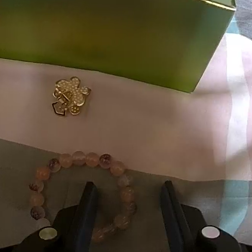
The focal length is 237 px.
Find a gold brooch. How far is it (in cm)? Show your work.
Location: (71, 101)
Edge pixels: (58, 115), (78, 78)
Apparent span = √((78 − 58)² + (115 − 78)²) = 42 px
Physical span ≈ 2.5 cm
Depth = focal length × physical span / apparent span = 237 × 2.5 / 42 = 14.1 cm
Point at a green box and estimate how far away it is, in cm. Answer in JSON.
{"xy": [64, 41], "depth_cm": 12.8}
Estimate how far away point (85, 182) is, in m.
0.125
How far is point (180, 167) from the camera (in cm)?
13.2
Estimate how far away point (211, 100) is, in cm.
15.1
